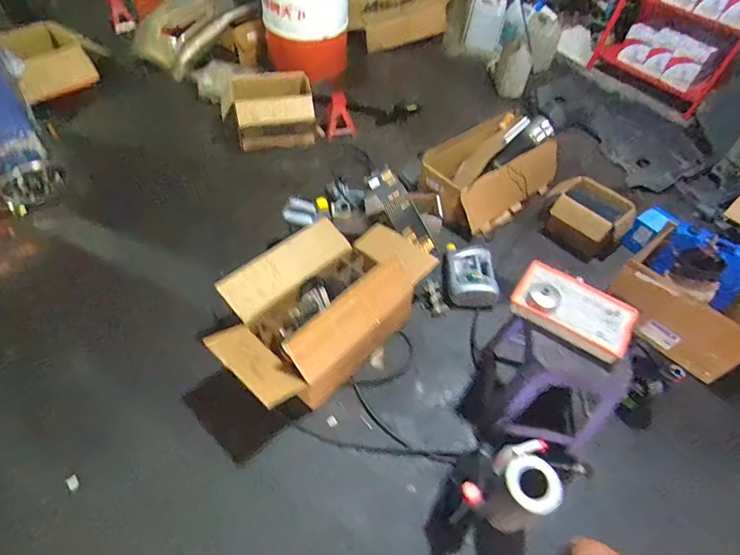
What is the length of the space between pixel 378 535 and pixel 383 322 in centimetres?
70.5

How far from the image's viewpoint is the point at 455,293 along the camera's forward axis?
75.35 inches

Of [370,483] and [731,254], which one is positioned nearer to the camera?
[370,483]

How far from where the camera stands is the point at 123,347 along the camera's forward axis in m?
2.125

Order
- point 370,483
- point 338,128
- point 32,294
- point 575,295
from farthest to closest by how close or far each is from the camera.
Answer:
point 338,128 → point 32,294 → point 370,483 → point 575,295

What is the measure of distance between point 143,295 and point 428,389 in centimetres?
148.9

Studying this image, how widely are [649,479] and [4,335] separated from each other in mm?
2714

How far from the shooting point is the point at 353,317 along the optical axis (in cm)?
161.3

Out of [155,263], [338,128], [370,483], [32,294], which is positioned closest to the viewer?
[370,483]

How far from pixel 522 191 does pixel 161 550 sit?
223.8 centimetres

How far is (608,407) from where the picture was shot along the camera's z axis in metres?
1.515

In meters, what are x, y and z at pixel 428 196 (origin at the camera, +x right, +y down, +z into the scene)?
(0.302, -0.416, 2.247)

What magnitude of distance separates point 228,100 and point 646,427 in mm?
2605

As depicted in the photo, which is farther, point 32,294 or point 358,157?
point 358,157

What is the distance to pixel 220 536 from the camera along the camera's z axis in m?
1.439

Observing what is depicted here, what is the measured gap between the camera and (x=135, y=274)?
2.190m

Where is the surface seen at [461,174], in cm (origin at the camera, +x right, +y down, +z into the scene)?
(53.3, -60.5, 256.0)

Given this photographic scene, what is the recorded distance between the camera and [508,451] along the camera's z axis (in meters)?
1.404

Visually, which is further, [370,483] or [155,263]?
[155,263]

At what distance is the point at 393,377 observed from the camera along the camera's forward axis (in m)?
1.693

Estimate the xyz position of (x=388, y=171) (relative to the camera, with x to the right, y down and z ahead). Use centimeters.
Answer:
(8.1, -47.7, 196.1)

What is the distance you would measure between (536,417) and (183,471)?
1279mm

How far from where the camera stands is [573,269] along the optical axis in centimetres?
246.5
